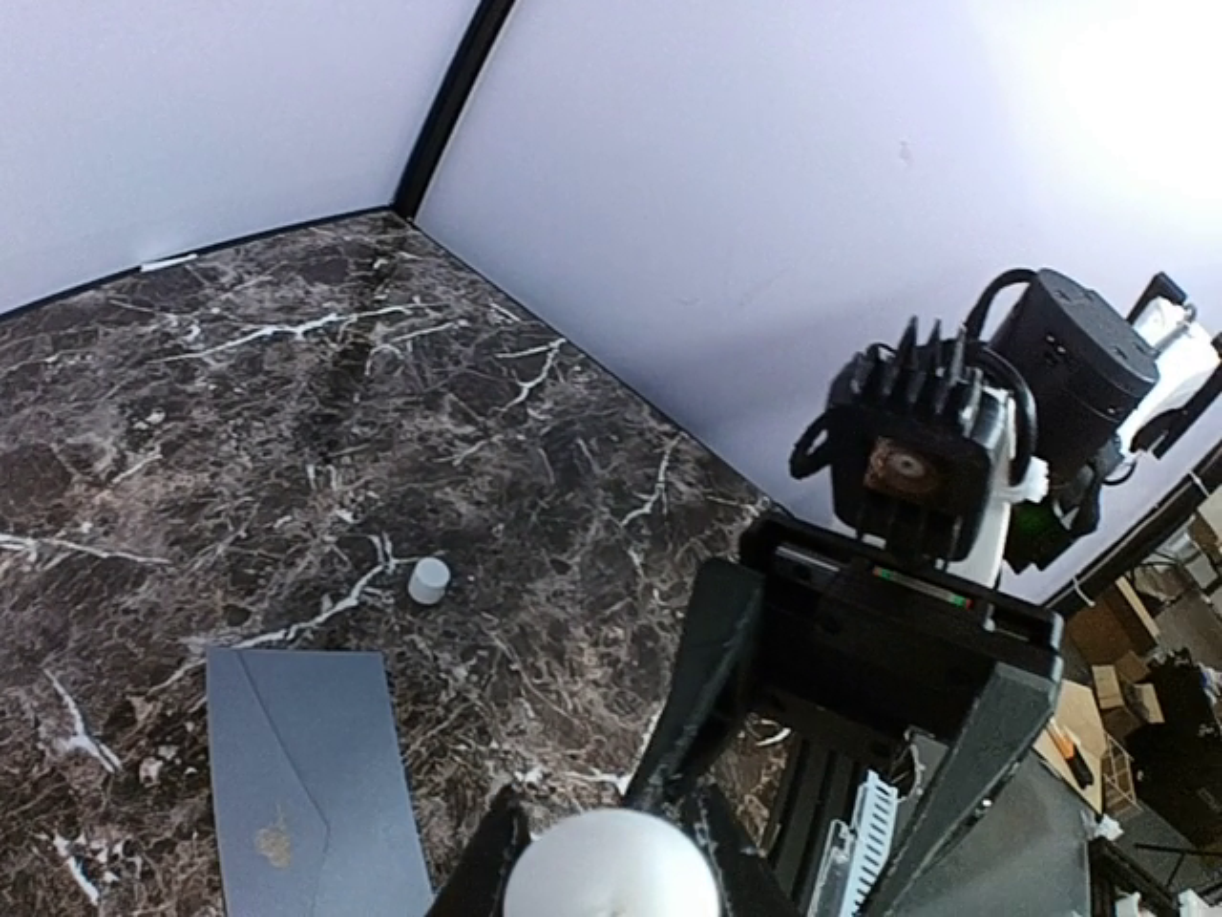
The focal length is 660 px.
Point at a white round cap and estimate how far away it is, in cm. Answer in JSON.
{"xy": [430, 577], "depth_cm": 41.8}
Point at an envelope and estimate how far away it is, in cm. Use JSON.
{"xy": [312, 803], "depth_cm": 29.4}
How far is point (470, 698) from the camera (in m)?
0.39
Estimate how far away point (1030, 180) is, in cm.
52.4
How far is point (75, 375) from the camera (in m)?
0.39
